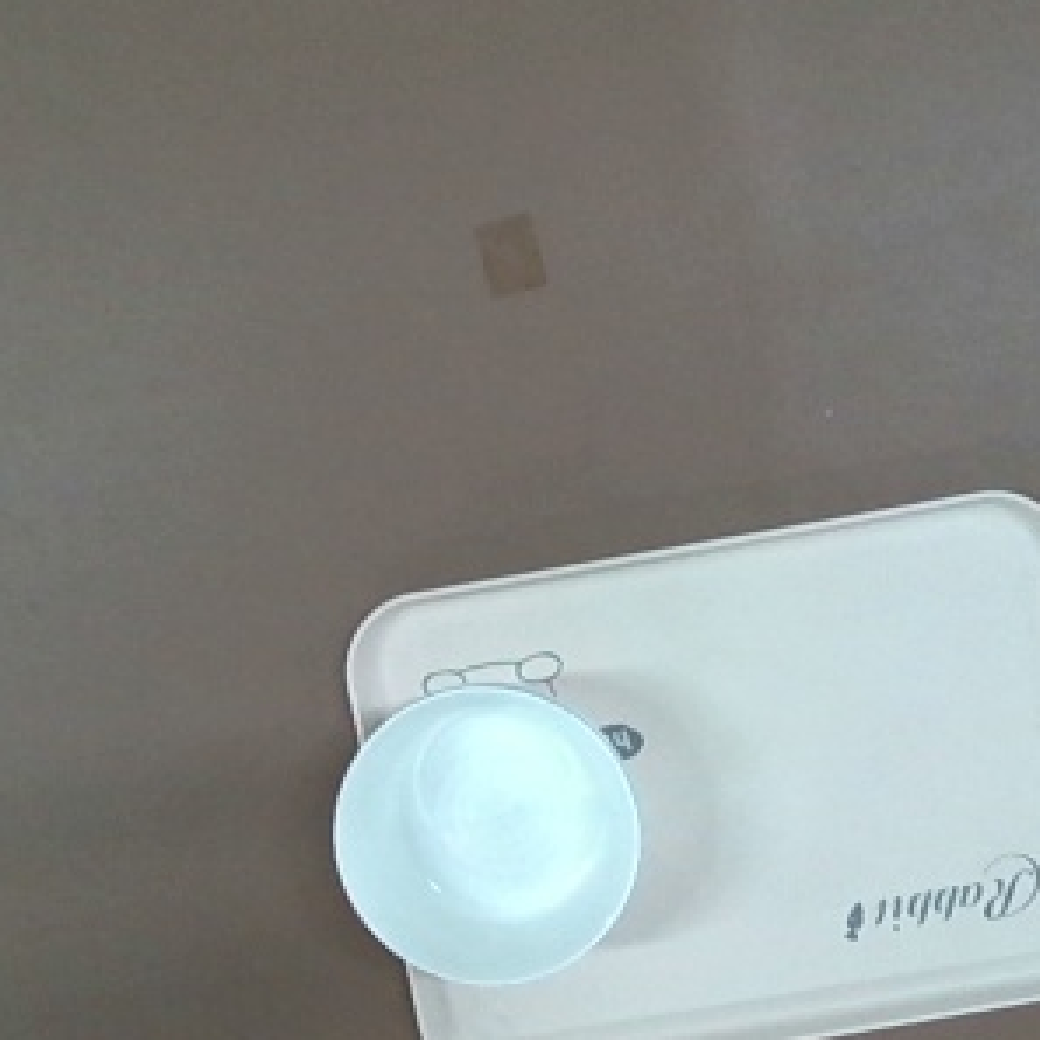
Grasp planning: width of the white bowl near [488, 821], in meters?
0.119 m or so.
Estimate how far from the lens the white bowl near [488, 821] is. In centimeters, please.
Close to 56.8 cm.
